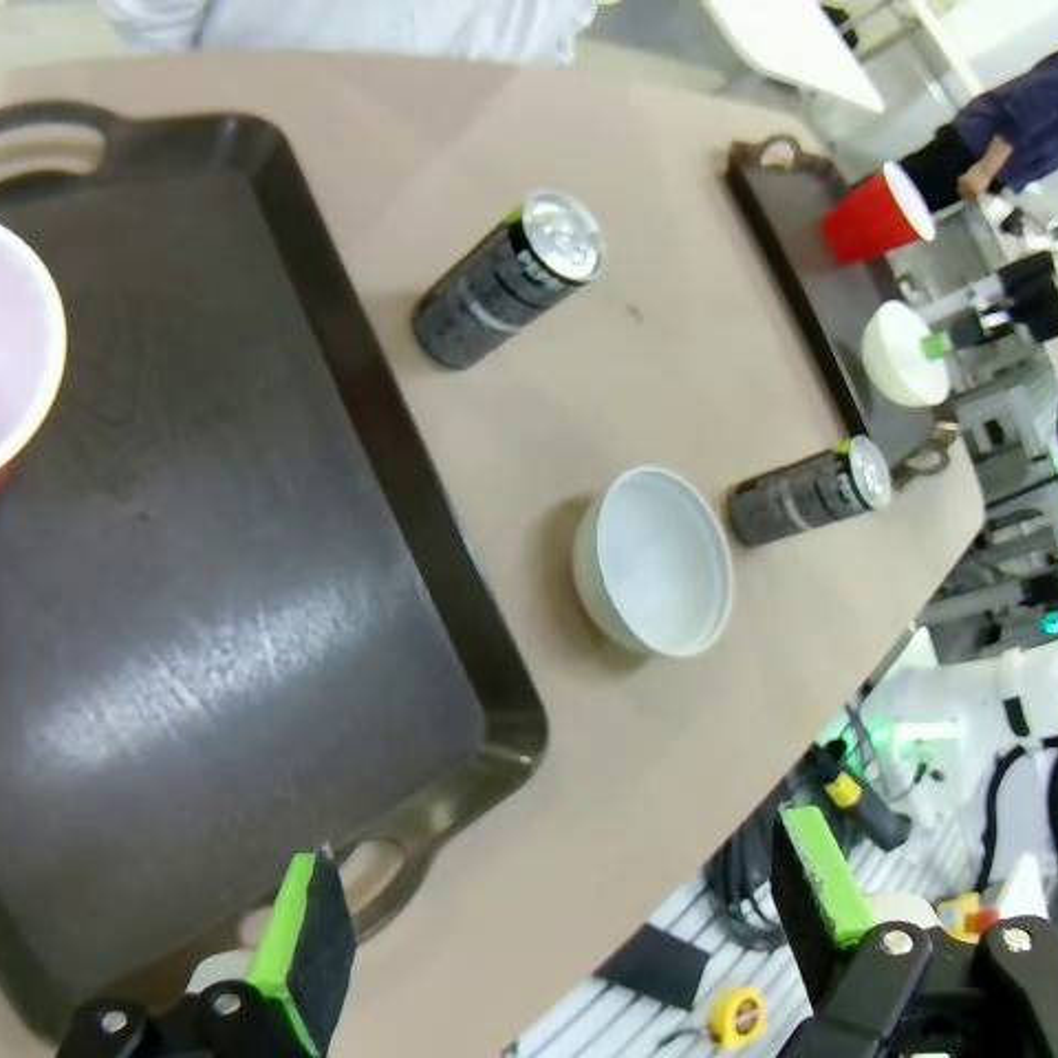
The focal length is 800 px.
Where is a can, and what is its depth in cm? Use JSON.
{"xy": [543, 252], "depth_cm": 35.7}
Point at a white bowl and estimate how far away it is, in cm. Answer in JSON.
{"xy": [655, 578], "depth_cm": 50.2}
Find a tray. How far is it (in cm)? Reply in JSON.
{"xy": [214, 651], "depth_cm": 32.7}
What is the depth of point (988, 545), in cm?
251.6
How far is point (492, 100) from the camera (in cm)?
54.5
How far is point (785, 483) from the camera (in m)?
0.53
